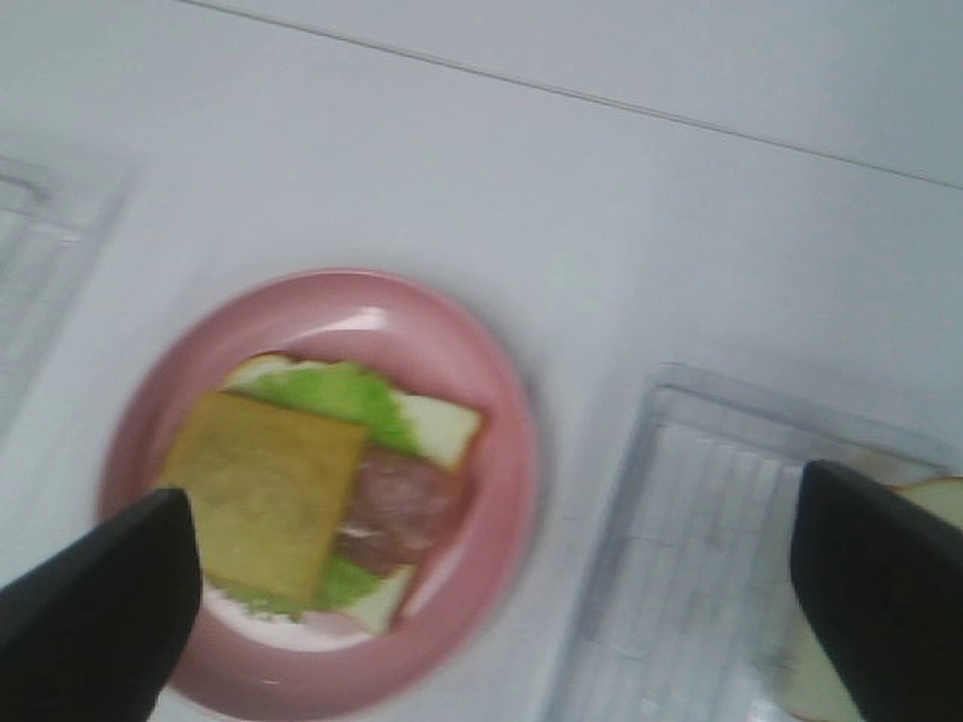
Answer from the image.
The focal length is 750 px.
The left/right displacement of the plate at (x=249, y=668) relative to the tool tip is 10.3 centimeters to the left.
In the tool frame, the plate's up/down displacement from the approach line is 19.4 centimeters down.
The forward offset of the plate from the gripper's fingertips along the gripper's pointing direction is 17.0 centimeters.
